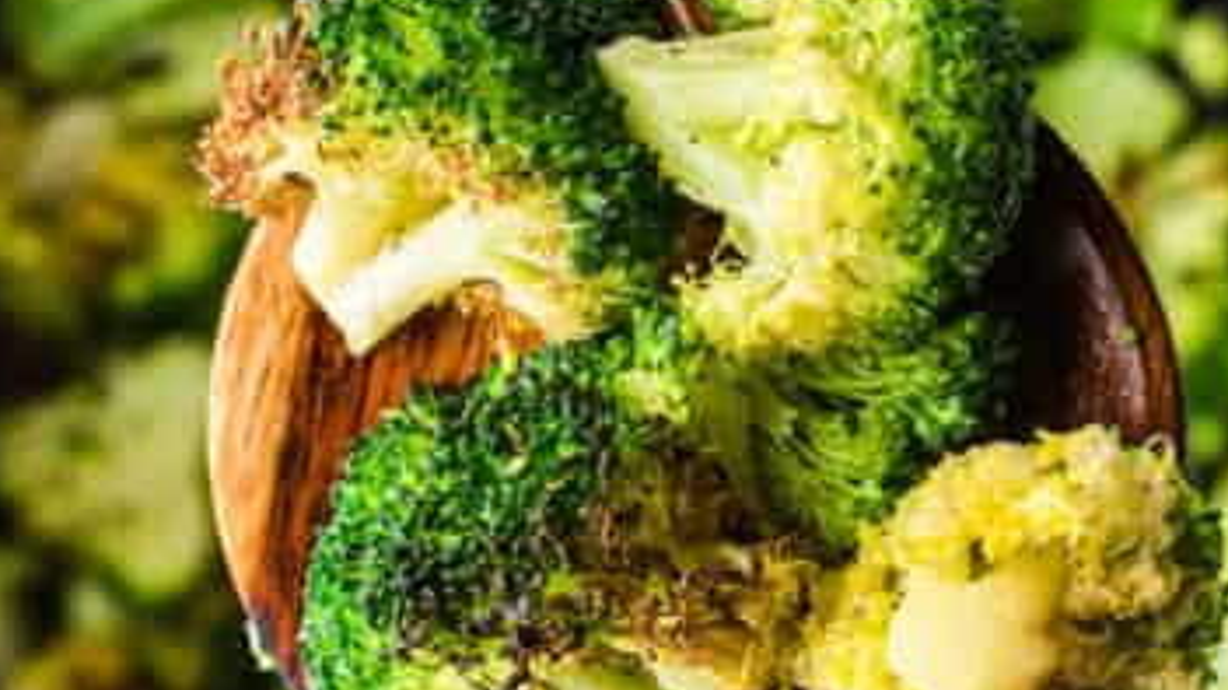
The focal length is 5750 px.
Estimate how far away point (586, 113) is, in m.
0.534
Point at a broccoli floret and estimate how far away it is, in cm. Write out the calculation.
Pixel: (547, 597)
Edge pixels: (313, 555), (795, 642)
Size in the image = √((795 − 313)² + (642 − 555)²) = 490 px
True size ≈ 4.5 cm
Distance from the camera = focal length × true size ÷ size in the image = 5750 × 4.5 ÷ 490 = 52.8 cm
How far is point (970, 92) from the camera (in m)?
0.525
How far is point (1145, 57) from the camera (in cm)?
73.5
